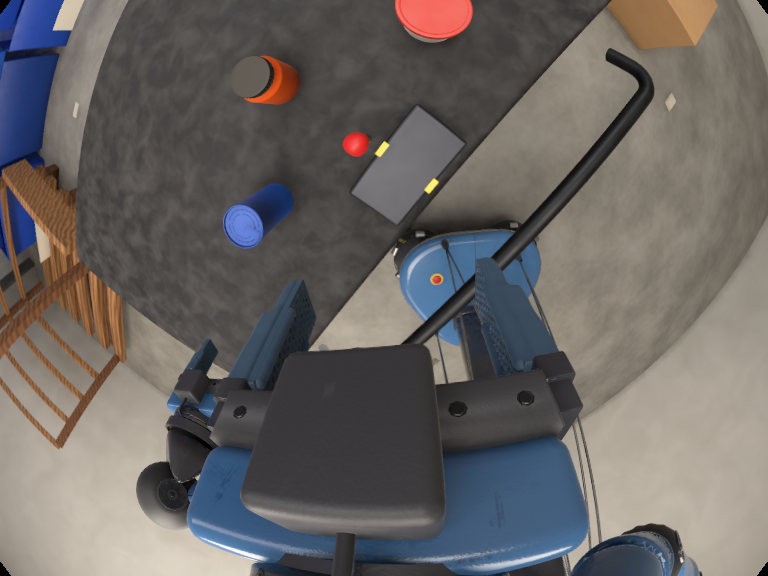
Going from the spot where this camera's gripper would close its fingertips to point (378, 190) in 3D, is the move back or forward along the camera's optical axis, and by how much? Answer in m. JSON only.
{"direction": "forward", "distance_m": 0.268}

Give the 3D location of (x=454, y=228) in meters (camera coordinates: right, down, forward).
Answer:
(0.309, -0.261, 1.202)

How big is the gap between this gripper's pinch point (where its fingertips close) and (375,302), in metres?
1.28

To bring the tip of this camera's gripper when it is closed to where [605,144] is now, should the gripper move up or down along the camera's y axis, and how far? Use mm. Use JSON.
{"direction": "up", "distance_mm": 169}

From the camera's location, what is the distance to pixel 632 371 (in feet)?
5.74

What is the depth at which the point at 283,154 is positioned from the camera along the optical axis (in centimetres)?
41.8

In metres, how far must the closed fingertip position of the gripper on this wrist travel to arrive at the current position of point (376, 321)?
1.35

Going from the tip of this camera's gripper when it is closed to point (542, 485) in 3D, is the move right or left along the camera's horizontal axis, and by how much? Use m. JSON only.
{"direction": "right", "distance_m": 0.028}

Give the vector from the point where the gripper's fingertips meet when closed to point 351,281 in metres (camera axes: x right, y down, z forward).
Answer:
(-0.067, -0.014, 0.389)

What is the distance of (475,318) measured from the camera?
1033 millimetres

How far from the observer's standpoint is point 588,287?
1.33 metres

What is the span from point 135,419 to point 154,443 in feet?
1.00

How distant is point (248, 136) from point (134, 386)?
121.79 inches

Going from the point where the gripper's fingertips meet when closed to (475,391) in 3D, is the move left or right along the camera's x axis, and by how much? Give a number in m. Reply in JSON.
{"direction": "right", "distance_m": 0.020}

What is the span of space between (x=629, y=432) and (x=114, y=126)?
11.257 feet

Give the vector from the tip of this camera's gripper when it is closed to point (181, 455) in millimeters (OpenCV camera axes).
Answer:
(-199, 161, 33)

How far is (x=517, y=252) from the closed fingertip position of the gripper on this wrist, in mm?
224

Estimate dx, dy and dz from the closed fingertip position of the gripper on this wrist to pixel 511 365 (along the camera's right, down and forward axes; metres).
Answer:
(0.044, 0.028, -0.061)

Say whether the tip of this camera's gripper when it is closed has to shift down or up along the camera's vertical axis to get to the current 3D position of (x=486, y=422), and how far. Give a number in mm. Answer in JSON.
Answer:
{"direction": "down", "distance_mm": 31}

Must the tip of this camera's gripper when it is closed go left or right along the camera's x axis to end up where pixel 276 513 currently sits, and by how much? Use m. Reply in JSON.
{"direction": "left", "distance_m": 0.019}
